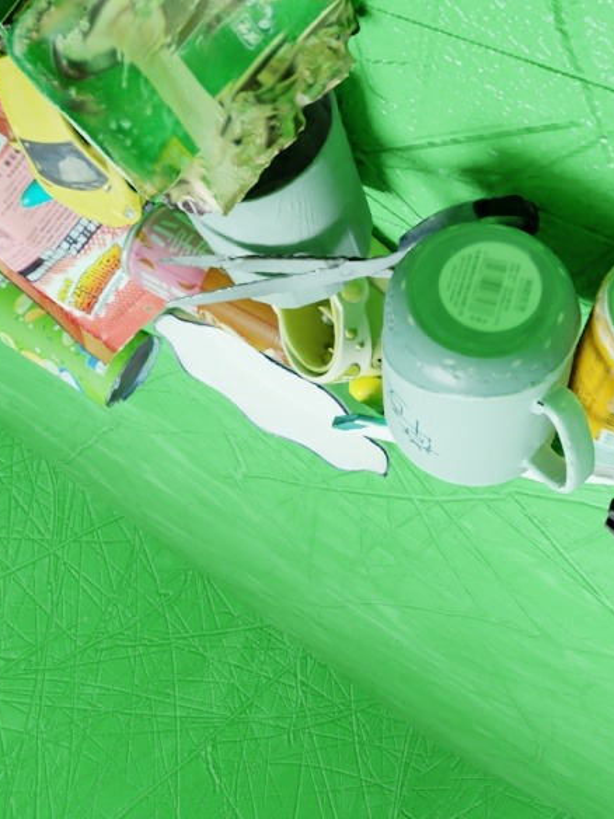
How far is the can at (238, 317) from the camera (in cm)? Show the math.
Opposite edges: (127, 238), (278, 320)
Physical size ≈ 10.8 cm
Size in pixels = √((278 − 127)² + (320 − 238)²) = 172 px
Focal length ≈ 1290 px
Distance = focal length × physical size / size in pixels = 1290 × 10.8 / 172 = 81.0 cm
